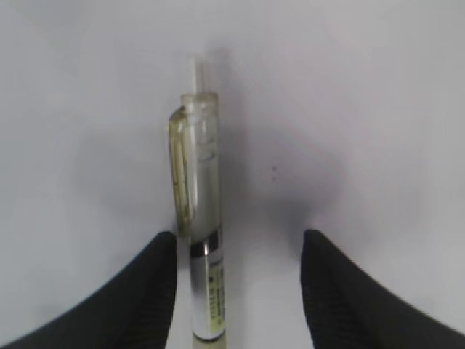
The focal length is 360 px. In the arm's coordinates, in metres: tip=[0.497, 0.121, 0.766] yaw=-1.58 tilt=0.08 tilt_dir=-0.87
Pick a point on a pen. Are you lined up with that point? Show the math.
Pen: at (197, 219)
Where the gripper would land: (238, 248)
Gap right in the image ≈ -0.013 m
Gap up in the image ≈ 0.017 m
Image right, in the arm's axes = (cos(yaw), sin(yaw)) = (cos(-1.58), sin(-1.58)) = (-0.009, -1.000)
Image up, in the arm's axes = (-sin(yaw), cos(yaw)) = (1.000, -0.009)
Move = gap right × image right + gap up × image up = -0.013 × (-0.009, -1.000) + 0.017 × (1.000, -0.009) = (0.017, 0.013) m
Goal = tip + move = (0.497, 0.121) + (0.017, 0.013) = (0.514, 0.134) m
Length of the move = √(0.017² + 0.013²) = 0.021 m
Lined up (within 0.02 m)? 0.021 ≥ 0.02, so no
